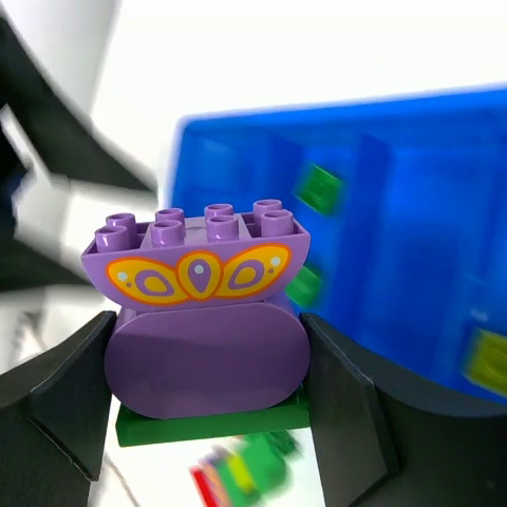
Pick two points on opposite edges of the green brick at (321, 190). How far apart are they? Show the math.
Real size ~ 3.2 cm
Edges: (313, 208), (331, 173)
Size in the image = sqrt((331 - 313)**2 + (208 - 173)**2) = 39 px
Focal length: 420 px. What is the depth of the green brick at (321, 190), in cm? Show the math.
Distance from the camera = focal length * real size / size in the image = 420 * 3.2 / 39 = 34.5 cm
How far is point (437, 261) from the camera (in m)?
0.29
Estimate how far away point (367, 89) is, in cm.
34.2
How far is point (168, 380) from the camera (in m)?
0.12
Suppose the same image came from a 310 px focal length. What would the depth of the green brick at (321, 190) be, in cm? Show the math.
Distance from the camera = focal length * real size / size in the image = 310 * 3.2 / 39 = 25.4 cm
